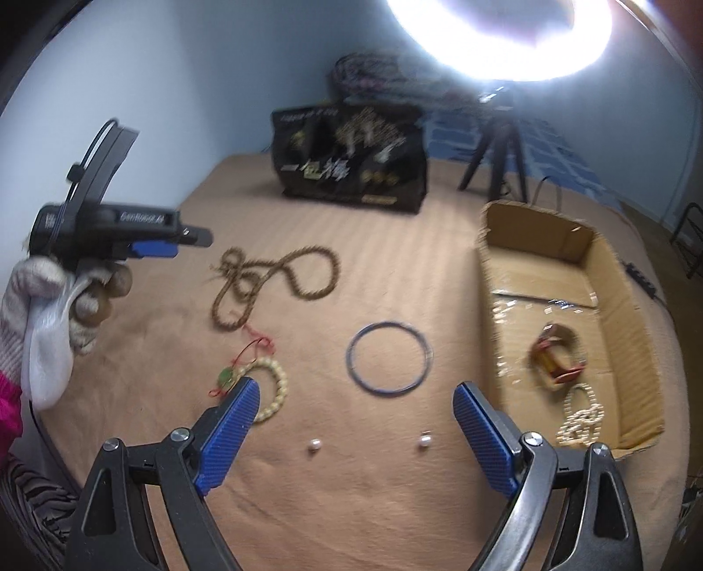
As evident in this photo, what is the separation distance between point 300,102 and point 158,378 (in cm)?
96.1

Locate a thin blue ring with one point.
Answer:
(388, 359)

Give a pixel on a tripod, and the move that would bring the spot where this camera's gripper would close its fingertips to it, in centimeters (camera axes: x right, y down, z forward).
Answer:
(501, 146), offset (18.3, -23.5, 12.6)

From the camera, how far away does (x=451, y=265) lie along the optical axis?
0.291m

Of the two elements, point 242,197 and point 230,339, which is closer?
point 230,339

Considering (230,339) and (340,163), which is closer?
(230,339)

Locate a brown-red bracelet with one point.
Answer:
[559, 355]

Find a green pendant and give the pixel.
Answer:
(226, 377)

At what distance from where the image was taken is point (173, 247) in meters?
0.256

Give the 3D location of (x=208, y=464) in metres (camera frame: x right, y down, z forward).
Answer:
(-0.042, 0.047, 0.061)

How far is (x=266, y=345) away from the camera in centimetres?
25.2

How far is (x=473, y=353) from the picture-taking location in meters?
0.223

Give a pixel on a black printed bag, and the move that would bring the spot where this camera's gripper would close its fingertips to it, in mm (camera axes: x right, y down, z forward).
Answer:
(351, 158), offset (-4, -243, 211)

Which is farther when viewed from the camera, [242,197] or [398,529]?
[242,197]

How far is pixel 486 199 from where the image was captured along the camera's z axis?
37.7 centimetres

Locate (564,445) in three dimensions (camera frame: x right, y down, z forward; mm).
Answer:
(172, 114, 147)

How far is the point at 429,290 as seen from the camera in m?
0.273

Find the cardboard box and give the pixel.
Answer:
(621,329)

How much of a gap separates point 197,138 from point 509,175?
0.696m

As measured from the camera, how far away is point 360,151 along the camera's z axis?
0.330m

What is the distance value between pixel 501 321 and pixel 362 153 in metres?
0.278

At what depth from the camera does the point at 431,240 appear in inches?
12.64

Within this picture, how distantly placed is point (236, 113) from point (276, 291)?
60.4 centimetres
